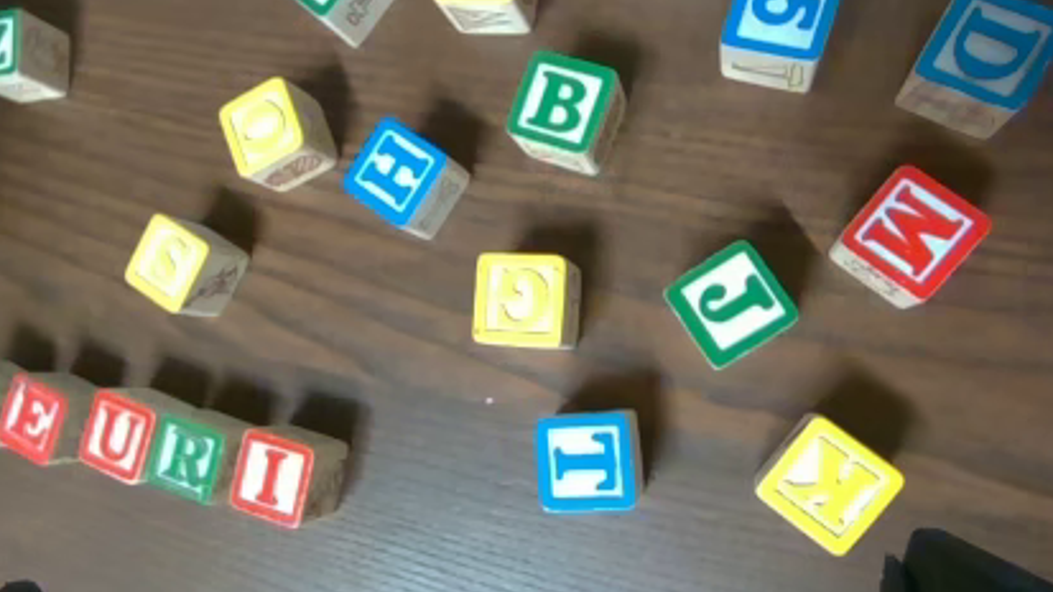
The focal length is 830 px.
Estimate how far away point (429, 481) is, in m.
0.312
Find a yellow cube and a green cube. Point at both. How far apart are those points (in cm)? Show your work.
Yellow cube: pixel (526, 287), depth: about 27.5 cm
Green cube: pixel (730, 302), depth: about 25.3 cm
Gap in the image plane: about 6.1 cm
Depth gap = 27.5 - 25.3 = 2.2 cm
Distance = sqrt(gap in the image plane^2 + depth gap^2) = sqrt(6.1^2 + 2.2^2) = 6.5 cm
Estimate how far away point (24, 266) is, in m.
0.384
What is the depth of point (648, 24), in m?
0.297
